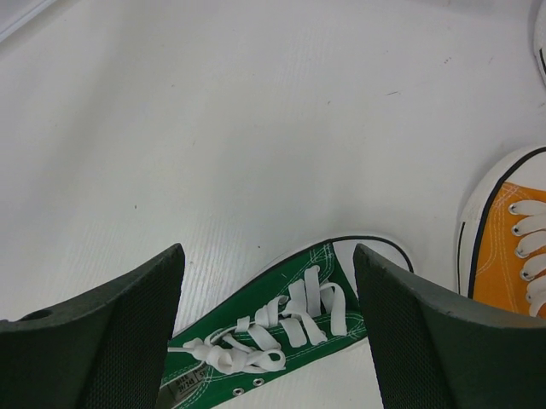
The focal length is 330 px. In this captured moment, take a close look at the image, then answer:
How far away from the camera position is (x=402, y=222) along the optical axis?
30.3cm

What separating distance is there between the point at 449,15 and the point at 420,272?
262 millimetres

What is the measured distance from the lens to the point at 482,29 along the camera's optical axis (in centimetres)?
32.9

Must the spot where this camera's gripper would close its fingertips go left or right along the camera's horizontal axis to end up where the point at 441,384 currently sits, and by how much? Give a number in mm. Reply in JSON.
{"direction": "right", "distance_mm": 39}

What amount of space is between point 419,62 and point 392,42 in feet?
0.114

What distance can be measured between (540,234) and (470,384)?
9.42 inches

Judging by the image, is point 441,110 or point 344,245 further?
point 441,110

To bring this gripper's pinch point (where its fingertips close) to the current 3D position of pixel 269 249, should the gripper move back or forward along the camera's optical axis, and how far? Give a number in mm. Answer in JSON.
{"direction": "forward", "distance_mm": 164}

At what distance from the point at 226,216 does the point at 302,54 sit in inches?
7.38

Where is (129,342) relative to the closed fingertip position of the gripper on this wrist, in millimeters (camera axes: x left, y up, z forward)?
(37, -17, -59)

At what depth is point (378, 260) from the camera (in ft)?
0.393

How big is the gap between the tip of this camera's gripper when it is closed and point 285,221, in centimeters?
16.8

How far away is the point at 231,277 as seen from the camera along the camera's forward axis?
0.312 metres

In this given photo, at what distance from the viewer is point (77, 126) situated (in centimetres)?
36.6

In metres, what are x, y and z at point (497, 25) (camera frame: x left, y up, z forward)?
(-0.225, 0.178, 0.328)

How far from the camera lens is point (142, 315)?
3.92 inches

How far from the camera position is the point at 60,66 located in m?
0.385

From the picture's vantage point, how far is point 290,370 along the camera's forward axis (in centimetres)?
25.5

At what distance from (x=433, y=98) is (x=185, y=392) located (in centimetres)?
33.7

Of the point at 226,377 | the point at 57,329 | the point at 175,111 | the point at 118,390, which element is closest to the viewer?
the point at 57,329

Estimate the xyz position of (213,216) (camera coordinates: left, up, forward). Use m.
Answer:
(0.056, -0.011, 0.326)

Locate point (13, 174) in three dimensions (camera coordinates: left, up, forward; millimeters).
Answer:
(285, 34, 364)

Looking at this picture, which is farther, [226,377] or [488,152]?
[488,152]

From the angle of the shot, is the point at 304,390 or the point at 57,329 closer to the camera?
the point at 57,329

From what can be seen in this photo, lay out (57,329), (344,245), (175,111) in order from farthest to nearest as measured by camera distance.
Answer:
(175,111) > (344,245) > (57,329)

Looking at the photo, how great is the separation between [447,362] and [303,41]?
351 mm

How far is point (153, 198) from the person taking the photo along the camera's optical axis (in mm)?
338
